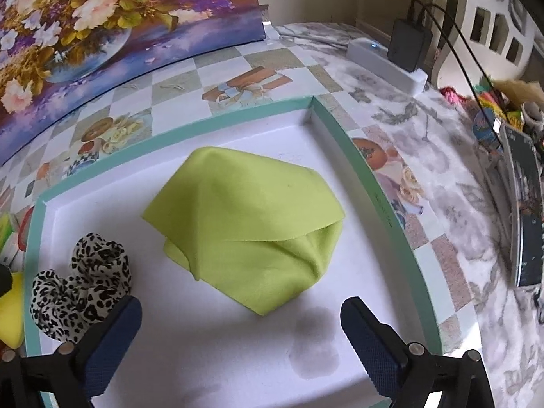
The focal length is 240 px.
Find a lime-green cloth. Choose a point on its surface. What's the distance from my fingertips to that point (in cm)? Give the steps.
Where the fingertips would meet: pixel (240, 292), depth ≈ 12.9 cm
Lime-green cloth: pixel (254, 225), depth ≈ 11.7 cm
Forward = object depth - fingertip depth = 11.7 - 12.9 = -1.2 cm
Right of the fingertips ≈ 0.7 cm
Down from the fingertips ≈ -3.7 cm
Straight-line distance = sqrt(forward^2 + right^2 + down^2) = sqrt((-1.2)^2 + 0.7^2 + (-3.7)^2) = 4.0 cm
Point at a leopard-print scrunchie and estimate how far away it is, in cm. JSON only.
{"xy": [86, 284], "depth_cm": 14.7}
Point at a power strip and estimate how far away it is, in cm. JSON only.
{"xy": [387, 61], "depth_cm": 20.7}
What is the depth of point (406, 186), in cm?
16.6
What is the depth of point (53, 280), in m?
0.135
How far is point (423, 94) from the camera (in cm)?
21.3
